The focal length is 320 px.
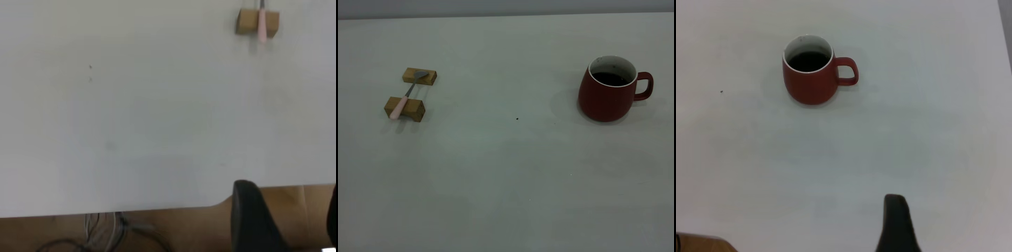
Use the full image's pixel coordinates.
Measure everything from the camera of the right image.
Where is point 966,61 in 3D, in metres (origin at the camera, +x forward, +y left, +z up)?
(0.620, -0.241, 0.129)

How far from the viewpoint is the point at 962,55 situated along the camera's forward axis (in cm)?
62.6

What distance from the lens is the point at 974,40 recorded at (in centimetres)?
64.9

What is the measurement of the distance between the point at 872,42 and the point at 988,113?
253mm

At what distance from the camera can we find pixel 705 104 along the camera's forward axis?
21.76 inches

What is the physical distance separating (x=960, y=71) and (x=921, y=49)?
0.087 meters

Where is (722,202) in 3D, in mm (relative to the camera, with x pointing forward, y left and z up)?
(469, 173, -108)

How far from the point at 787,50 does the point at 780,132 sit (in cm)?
13.4

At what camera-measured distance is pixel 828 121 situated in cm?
54.4

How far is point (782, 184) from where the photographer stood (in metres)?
0.486

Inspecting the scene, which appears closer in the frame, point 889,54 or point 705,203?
point 705,203

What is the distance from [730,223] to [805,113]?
208 mm

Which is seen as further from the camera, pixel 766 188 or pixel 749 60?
pixel 749 60

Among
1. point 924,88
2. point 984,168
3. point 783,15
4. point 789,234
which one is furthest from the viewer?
point 783,15

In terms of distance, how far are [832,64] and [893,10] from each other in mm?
269

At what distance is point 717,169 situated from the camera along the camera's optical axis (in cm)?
49.5

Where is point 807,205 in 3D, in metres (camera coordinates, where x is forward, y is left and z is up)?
(0.471, 0.050, -0.113)

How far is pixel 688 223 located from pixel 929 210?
34.6cm

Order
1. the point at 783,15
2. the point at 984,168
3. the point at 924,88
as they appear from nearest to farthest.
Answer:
the point at 984,168, the point at 924,88, the point at 783,15

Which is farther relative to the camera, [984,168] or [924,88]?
[924,88]

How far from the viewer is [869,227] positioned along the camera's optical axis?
0.458m

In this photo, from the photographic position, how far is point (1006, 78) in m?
0.603

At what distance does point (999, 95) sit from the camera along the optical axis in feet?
1.908
